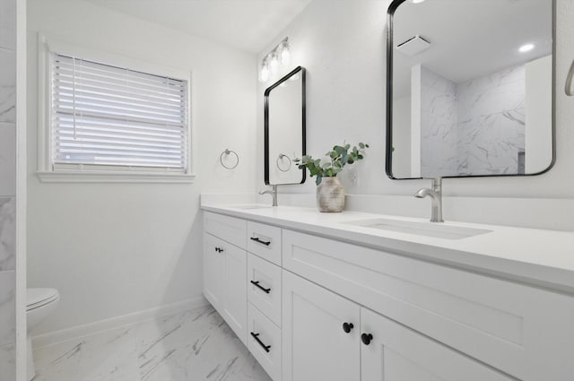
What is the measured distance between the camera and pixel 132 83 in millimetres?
2098

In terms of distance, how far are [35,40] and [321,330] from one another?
2.46 meters

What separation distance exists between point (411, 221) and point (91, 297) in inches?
86.4

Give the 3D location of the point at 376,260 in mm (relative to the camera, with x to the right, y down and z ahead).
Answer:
(257, 202, 765)

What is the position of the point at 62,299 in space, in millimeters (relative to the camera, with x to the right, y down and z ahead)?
(-1548, 754, 1827)

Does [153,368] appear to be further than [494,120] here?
Yes

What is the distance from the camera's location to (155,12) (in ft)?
6.63

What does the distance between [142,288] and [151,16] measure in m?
2.13

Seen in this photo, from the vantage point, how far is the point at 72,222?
73.4 inches

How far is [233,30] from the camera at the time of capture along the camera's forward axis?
2.27 meters

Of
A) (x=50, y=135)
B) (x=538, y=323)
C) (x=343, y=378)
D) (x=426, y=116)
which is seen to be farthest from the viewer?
(x=50, y=135)

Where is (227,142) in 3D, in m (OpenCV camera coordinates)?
(-0.56, -0.44, 2.48)

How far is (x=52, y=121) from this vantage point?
181cm

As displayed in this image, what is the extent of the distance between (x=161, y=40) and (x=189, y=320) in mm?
2274

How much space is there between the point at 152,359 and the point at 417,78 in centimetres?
216

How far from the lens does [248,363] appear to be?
5.12 feet

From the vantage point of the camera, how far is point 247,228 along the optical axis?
59.8 inches

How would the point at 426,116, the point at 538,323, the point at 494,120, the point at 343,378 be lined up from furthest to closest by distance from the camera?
the point at 426,116 > the point at 494,120 > the point at 343,378 > the point at 538,323

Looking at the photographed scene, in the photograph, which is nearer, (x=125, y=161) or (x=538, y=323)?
(x=538, y=323)

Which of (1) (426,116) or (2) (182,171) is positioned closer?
(1) (426,116)

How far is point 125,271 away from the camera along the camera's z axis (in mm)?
2037

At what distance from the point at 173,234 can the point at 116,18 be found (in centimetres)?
172

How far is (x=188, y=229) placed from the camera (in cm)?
229
